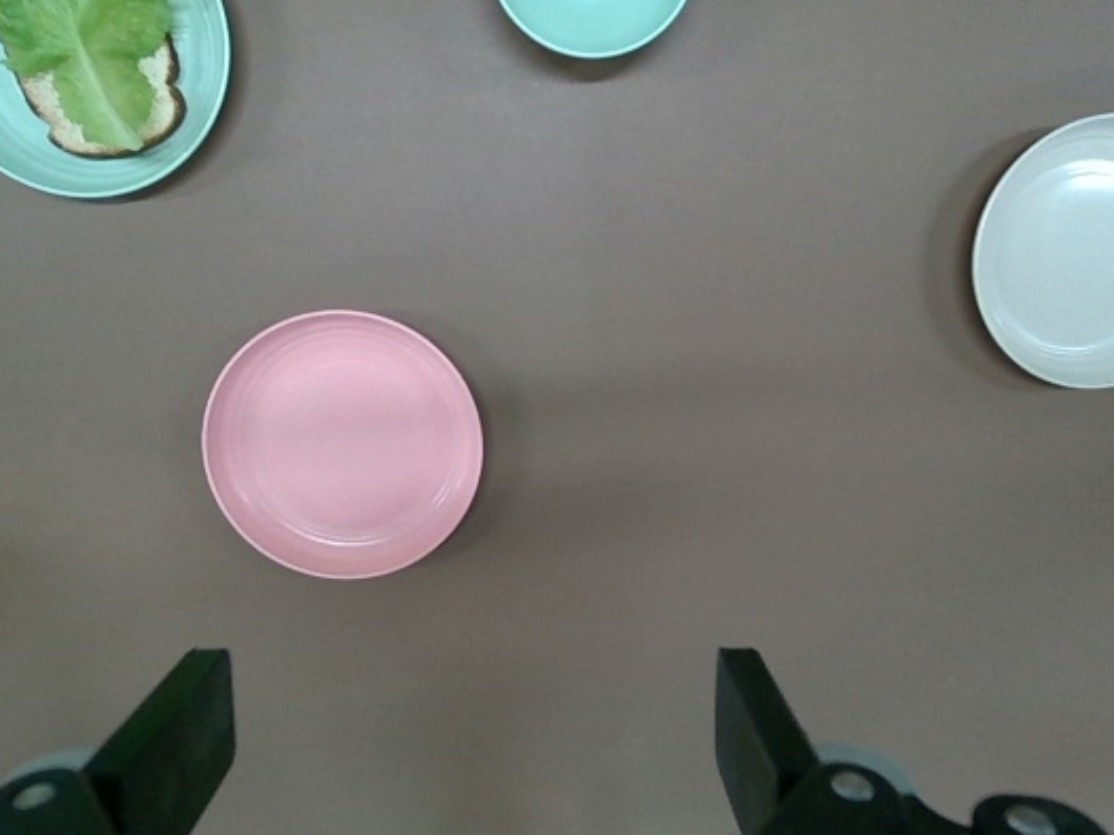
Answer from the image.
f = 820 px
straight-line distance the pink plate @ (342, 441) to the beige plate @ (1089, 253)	0.566 m
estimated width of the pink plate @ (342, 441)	0.199 m
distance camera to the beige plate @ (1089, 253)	0.597 m
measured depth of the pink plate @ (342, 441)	0.604 m
